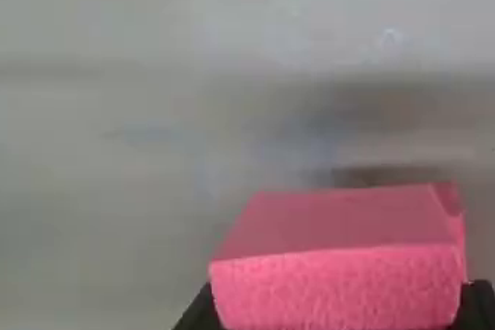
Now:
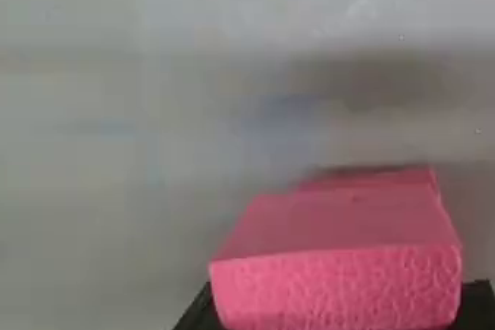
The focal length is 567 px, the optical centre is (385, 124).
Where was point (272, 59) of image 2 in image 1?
[305, 81]
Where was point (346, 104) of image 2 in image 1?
[371, 123]
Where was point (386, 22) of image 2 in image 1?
[409, 50]
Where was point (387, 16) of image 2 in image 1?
[410, 45]
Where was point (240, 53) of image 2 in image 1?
[276, 75]
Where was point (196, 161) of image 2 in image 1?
[232, 172]
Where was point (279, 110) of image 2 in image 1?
[310, 127]
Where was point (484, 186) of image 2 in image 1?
out of view
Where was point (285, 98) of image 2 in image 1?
[315, 117]
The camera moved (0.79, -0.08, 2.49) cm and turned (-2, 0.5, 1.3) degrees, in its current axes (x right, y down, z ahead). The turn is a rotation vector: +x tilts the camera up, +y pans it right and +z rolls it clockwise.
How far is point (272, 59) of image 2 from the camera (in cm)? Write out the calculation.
Match in image 1: (305, 81)
Lens distortion: small
Without the rotation = (305, 81) rotated by (2, -0.5, -1.3) degrees = (298, 63)
Shift in x = 298 - 272 = 26 px
Pixels from centre = 298 - 385 = -87 px
Depth = (focal length · move right - pixels from centre · move ahead) / shift = (567 · 0.79 - (-87) · 2.49) / 26 = (447.93 - (-216.63)) / 26 = 664.56 / 26 = 25.6 cm
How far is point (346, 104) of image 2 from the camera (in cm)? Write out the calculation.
Match in image 1: (371, 123)
Lens distortion: small
Without the rotation = (371, 123) rotated by (2, -0.5, -1.3) degrees = (366, 104)
Shift in x = 366 - 346 = 20 px
Pixels from centre = 366 - 385 = -19 px
Depth = (focal length · move right - pixels from centre · move ahead) / shift = (567 · 0.79 - (-19) · 2.49) / 20 = (447.93 - (-47.31)) / 20 = 495.24 / 20 = 24.8 cm
